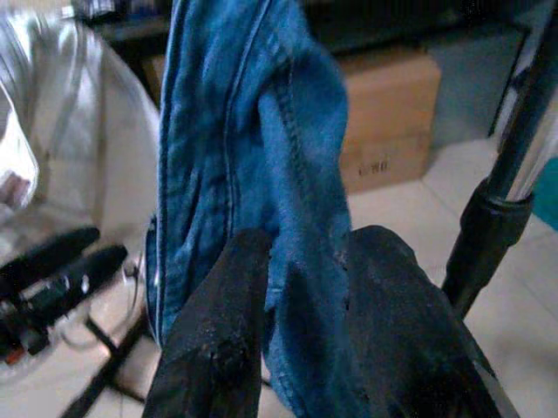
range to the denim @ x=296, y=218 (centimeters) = 13.6
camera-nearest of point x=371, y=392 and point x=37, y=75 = point x=371, y=392
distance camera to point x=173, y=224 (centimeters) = 15.4
